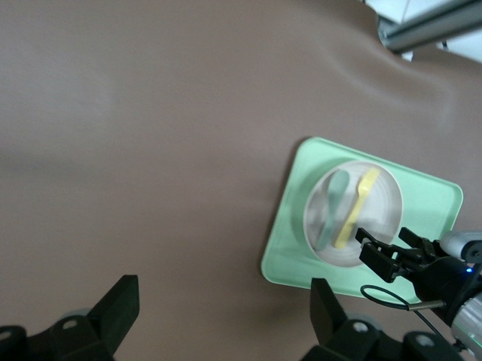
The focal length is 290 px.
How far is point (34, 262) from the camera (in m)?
0.429
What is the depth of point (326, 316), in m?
0.119
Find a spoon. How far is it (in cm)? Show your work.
Location: (340, 178)
Opposite edges: (316, 249), (343, 170)
Span in pixels = sqrt((343 - 316)^2 + (249 - 170)^2) = 83 px
Physical span ≈ 14.6 cm
Depth = focal length * physical span / span in pixels = 290 * 14.6 / 83 = 51.0 cm
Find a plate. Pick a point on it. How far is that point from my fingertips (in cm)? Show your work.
Where the fingertips would meet: at (225, 293), depth ≈ 16.4 cm
Plate: at (382, 208), depth ≈ 53.6 cm
Ahead = object depth - fingertip depth = 53.6 - 16.4 = 37.2 cm
Right of the fingertips ≈ 26.7 cm
Down from the fingertips ≈ -1.6 cm
Total distance = sqrt(ahead^2 + right^2 + down^2) = sqrt(37.2^2 + 26.7^2 + (-1.6)^2) = 45.8 cm
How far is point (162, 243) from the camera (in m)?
0.470
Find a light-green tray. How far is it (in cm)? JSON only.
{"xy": [432, 199], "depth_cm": 57.9}
